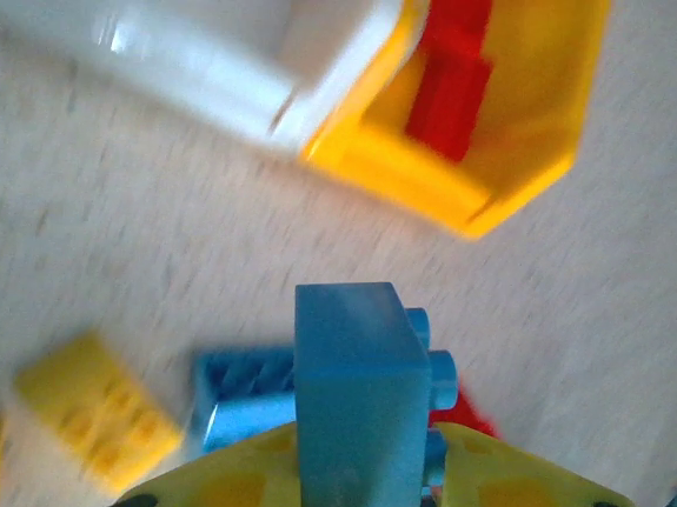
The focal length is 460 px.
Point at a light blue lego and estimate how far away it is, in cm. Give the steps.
Pixel: (370, 382)
Edges: (298, 424), (426, 424)
Apparent size = 426 - 298 = 128 px
Real size ≈ 1.9 cm
Depth = focal length * real size / apparent size = 460 * 1.9 / 128 = 6.8 cm
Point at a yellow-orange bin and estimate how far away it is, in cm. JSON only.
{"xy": [543, 44], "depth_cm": 25.0}
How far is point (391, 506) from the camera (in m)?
0.073
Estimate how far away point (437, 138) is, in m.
0.250
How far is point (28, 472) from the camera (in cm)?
17.5
